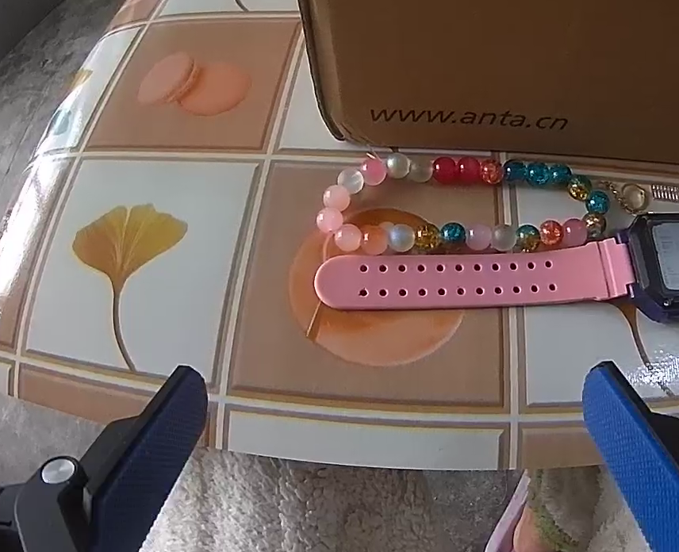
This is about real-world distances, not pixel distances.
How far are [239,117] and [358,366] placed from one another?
117 millimetres

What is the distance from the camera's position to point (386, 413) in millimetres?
141

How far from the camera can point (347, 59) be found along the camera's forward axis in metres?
0.150

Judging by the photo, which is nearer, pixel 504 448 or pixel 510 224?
pixel 504 448

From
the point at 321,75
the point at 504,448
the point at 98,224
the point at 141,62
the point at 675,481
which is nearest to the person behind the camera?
the point at 675,481

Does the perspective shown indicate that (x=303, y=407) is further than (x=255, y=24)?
No

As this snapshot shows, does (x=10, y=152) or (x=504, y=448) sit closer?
(x=504, y=448)

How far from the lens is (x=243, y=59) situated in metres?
0.214

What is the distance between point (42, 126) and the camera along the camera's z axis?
0.920 m

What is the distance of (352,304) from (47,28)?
147.3cm

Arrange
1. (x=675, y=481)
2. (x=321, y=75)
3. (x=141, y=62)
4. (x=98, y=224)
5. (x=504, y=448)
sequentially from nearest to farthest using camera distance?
(x=675, y=481) → (x=504, y=448) → (x=321, y=75) → (x=98, y=224) → (x=141, y=62)

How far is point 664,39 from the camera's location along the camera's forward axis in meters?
0.119

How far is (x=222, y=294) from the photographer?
16.2 centimetres

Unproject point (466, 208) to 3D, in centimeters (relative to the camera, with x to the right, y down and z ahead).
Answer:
(4.5, -2.4, 16.8)

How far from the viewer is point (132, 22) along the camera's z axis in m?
0.242

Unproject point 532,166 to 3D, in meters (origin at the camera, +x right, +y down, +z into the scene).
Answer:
(0.073, -0.041, 0.170)

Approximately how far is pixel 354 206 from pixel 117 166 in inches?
4.22

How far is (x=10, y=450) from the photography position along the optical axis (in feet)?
2.149

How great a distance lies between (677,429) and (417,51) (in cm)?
13.1

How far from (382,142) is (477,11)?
0.067m

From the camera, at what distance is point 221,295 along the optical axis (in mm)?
162

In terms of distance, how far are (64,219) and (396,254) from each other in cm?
14.1

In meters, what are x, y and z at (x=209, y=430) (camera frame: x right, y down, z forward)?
(-0.041, 0.048, 0.144)
